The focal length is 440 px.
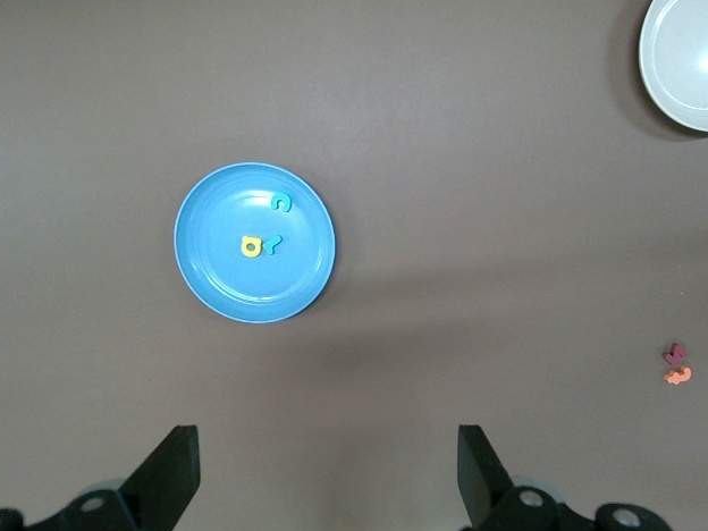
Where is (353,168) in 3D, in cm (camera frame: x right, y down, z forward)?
(-0.1, -11.9, 54.0)

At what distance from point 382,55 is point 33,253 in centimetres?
51.2

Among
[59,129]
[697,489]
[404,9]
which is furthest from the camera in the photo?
[697,489]

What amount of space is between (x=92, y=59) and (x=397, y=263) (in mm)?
445

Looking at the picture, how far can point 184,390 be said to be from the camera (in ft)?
1.97

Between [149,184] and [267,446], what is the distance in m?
0.38

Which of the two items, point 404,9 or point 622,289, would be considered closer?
point 404,9

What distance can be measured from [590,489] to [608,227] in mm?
366

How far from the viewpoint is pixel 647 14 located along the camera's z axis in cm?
48.4

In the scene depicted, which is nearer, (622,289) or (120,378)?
(622,289)

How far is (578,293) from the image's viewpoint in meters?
0.56

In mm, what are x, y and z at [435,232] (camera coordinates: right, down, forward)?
(101, -42, 549)

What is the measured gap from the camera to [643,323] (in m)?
0.56

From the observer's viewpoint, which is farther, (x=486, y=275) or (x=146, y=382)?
(x=146, y=382)

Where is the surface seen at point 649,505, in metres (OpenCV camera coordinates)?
(0.414, 0.336, 0.606)

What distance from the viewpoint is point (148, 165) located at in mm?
547

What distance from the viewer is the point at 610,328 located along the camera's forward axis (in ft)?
1.85

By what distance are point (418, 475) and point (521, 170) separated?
1.417ft

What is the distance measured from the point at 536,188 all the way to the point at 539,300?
14.1cm

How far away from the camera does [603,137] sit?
52.3 centimetres

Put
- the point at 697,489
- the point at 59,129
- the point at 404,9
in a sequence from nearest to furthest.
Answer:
1. the point at 404,9
2. the point at 59,129
3. the point at 697,489

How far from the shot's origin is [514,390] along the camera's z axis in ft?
1.91

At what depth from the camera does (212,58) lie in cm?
52.3
